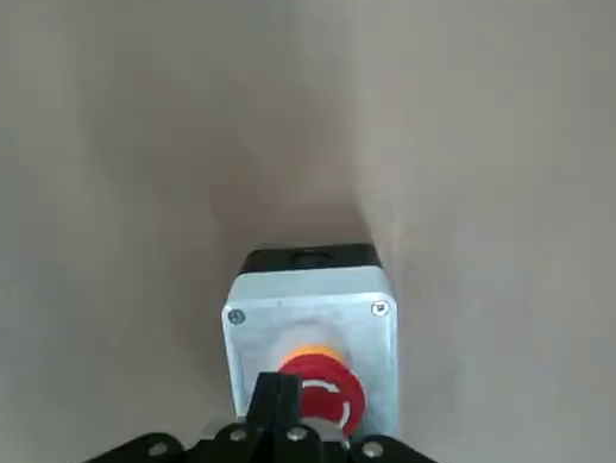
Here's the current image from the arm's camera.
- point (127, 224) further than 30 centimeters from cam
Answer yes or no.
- no
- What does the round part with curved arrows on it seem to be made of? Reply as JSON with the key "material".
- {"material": "plastic"}
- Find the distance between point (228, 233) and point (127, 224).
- 5.4 centimeters
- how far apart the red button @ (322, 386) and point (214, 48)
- 16.0 centimeters
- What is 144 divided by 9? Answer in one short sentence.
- 144 divided by 9 is 16.
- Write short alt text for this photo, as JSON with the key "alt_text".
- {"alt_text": "A black gripper in front of an emergency stop button on a pale box, against a plain background."}
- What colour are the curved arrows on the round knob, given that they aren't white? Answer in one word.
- White
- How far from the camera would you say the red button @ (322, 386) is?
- 16.4 centimeters
